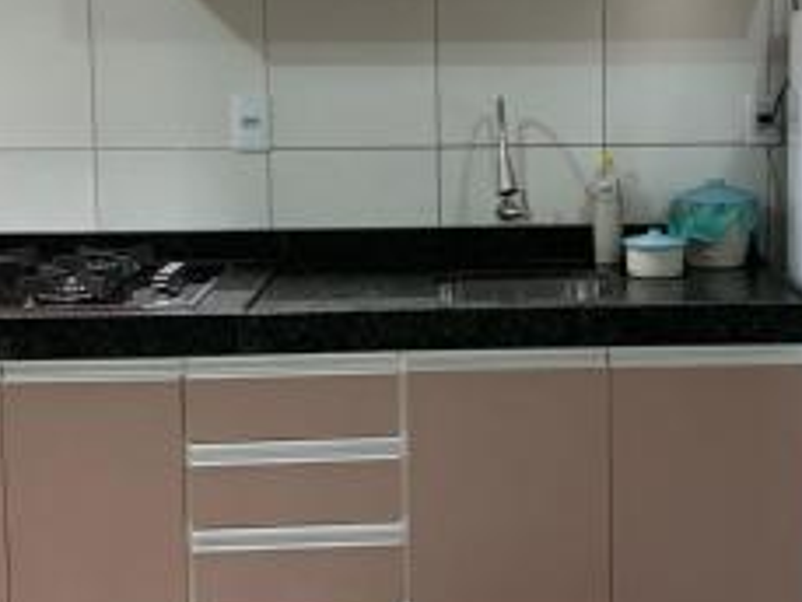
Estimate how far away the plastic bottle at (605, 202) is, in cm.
287.7
